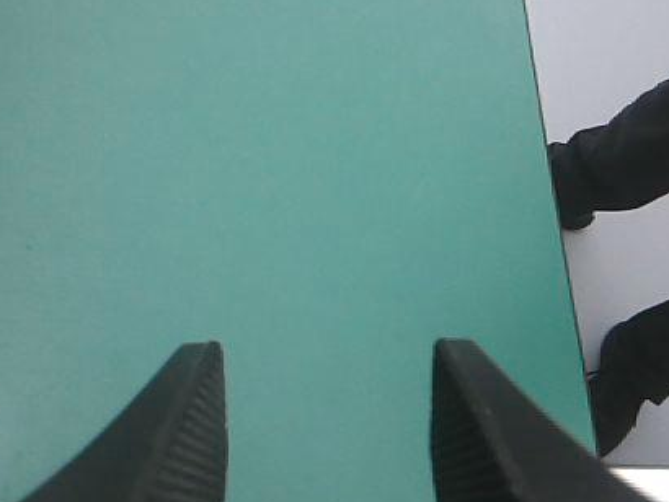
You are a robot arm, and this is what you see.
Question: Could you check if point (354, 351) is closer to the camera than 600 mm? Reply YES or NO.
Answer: YES

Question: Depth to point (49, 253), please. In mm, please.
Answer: That's 439 mm.

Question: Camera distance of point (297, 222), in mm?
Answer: It's roughly 496 mm from the lens.

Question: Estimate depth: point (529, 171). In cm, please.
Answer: 57.0 cm from the camera.

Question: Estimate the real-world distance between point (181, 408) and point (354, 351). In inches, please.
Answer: ~15.1 in

